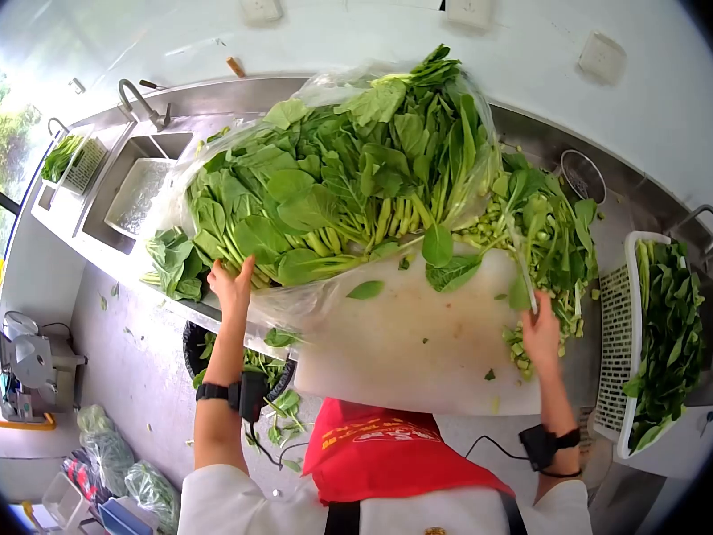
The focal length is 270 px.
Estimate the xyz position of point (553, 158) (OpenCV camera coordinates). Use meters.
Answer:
(0.644, -0.337, 0.664)

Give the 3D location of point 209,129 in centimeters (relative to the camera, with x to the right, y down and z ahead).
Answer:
(-52.8, -49.6, 79.6)

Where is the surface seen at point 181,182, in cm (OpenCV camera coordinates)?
(-35.8, -17.1, 46.0)

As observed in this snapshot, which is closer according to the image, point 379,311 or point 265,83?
point 379,311

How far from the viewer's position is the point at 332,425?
515 mm

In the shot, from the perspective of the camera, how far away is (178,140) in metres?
0.949

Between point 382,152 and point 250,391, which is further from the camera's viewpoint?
point 382,152

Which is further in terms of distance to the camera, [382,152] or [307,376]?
[307,376]

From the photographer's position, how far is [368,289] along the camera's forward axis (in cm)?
55.0

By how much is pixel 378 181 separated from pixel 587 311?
2.044 feet

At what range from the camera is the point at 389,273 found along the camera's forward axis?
0.554 m

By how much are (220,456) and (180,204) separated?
48.4 cm

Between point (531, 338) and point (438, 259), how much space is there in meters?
0.212

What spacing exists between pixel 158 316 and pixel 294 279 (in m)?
1.667

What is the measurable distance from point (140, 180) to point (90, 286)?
1806mm

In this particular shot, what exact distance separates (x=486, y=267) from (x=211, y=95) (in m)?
1.018

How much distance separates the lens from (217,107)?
0.802 m

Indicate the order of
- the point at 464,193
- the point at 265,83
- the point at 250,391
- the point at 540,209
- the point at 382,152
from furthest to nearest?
the point at 265,83
the point at 540,209
the point at 464,193
the point at 382,152
the point at 250,391

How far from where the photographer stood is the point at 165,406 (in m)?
1.293

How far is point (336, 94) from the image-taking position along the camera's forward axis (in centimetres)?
45.3

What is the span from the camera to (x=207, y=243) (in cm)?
47.7

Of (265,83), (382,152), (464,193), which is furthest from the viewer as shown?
(265,83)

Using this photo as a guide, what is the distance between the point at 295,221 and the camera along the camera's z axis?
455mm
